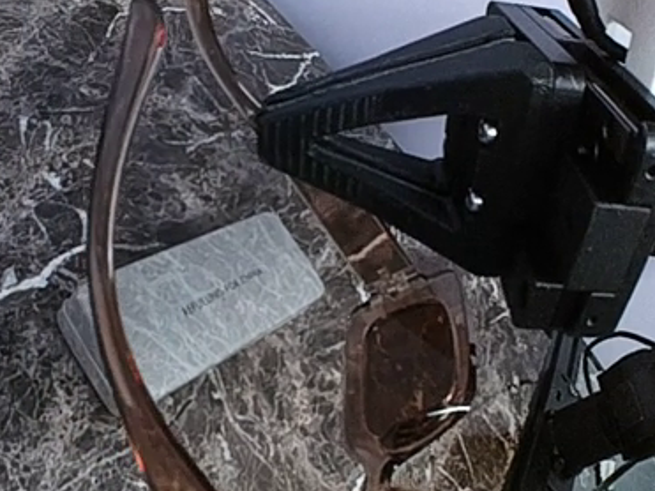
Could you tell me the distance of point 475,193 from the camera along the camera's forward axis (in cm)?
16.2

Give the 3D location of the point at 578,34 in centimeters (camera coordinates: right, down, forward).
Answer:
(7.7, -6.3, 16.7)

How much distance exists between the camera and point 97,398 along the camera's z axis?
0.917 feet

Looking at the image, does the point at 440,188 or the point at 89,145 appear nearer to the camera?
the point at 440,188

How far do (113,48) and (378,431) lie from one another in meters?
0.37

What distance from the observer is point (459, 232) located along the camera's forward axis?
0.555 ft

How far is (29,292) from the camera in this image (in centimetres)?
28.3

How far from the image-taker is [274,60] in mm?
574

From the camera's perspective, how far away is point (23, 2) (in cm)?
38.7

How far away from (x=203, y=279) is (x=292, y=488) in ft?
0.42

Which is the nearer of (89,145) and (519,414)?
(89,145)

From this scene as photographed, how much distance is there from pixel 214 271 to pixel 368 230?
154mm

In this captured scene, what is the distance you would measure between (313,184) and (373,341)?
5.5 centimetres

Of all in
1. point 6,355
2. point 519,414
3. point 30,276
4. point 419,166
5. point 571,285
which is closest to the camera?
point 571,285

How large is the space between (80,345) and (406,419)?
0.579 ft

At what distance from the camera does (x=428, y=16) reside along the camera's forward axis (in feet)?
2.15

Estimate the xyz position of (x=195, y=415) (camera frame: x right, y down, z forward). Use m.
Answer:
(-0.070, 0.092, 0.312)

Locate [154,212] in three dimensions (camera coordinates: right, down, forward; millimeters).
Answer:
(-108, -21, 370)

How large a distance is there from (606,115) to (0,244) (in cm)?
28.3

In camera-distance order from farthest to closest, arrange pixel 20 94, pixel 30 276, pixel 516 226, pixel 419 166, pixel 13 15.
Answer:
pixel 13 15 > pixel 20 94 > pixel 30 276 > pixel 419 166 > pixel 516 226

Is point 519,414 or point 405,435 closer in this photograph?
point 405,435

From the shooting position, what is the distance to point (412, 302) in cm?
19.8

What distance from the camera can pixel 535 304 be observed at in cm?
15.4
